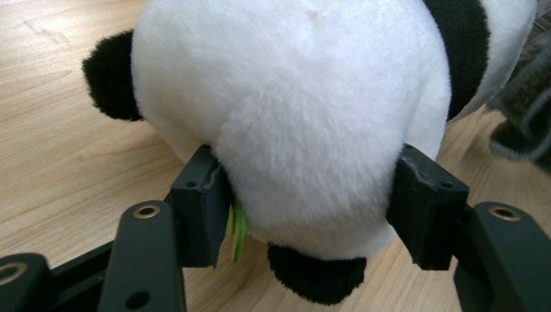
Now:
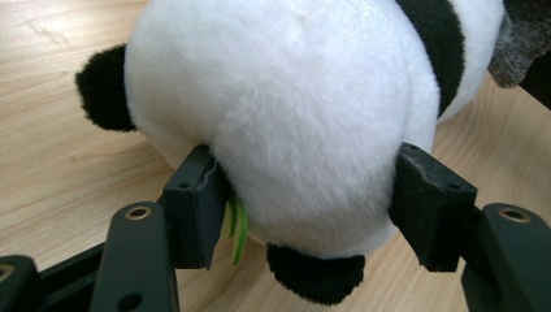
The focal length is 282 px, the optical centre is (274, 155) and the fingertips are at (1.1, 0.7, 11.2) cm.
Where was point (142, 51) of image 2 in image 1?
[148, 42]
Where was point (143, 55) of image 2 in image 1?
[149, 46]
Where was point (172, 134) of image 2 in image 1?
[178, 129]
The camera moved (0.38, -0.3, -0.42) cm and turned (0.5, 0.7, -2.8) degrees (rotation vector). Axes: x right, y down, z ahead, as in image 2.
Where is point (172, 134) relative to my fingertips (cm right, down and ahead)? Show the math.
Match in image 1: (178, 129)
Lens distortion: small
Corrected for the turn = (178, 129) rotated by (-0.5, -0.7, 2.8) degrees = (176, 127)
Parallax in y = 127 - 134 = -7 px, too small to triangulate
Estimated depth ~ 10.0 cm
Right of the camera = (x - centre x) * depth / focal length = (172 - 274) * 10.0 / 282 = -3.6 cm
Down from the camera = (y - centre y) * depth / focal length = (134 - 155) * 10.0 / 282 = -0.7 cm
Offset = (right, down, depth) - fingertips = (-3.6, -0.7, 10.0) - (1.1, 0.7, 11.2) = (-4.7, -1.4, -1.2) cm
Between the fingers? maybe
